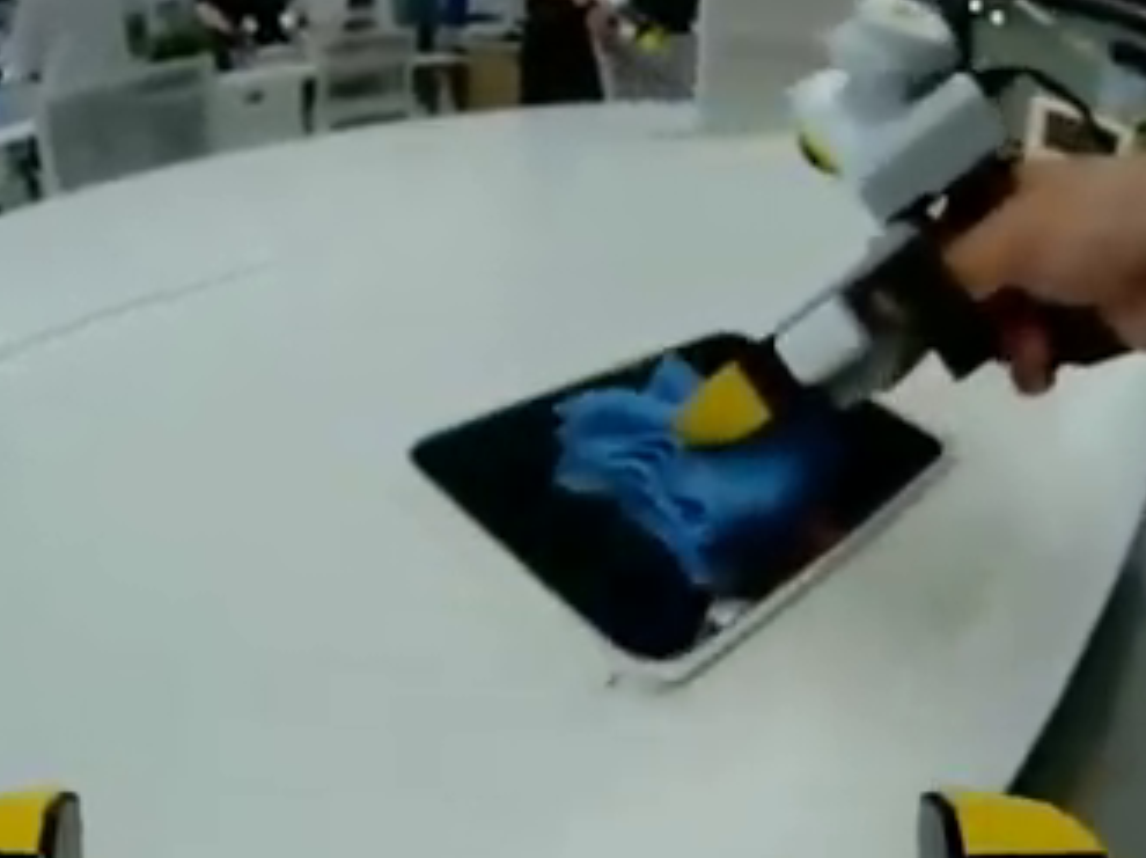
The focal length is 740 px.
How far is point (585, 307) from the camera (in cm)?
47.5
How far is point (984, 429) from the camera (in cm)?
35.1
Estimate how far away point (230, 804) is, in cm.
19.1
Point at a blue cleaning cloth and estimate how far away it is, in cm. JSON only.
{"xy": [699, 501], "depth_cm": 29.1}
